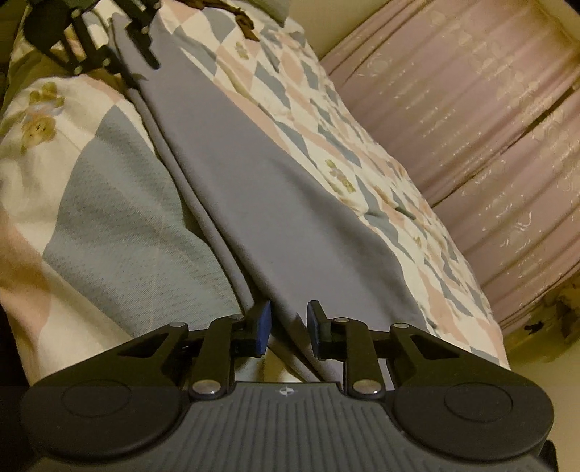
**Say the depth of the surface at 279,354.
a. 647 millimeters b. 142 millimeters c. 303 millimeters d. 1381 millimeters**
b. 142 millimeters

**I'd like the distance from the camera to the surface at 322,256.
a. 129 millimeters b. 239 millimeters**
b. 239 millimeters

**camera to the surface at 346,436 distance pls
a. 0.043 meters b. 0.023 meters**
a. 0.043 meters

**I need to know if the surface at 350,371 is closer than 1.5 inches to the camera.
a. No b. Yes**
a. No

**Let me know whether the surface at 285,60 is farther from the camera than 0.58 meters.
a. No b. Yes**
b. Yes

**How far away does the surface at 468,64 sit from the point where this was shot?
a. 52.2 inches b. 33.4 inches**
a. 52.2 inches

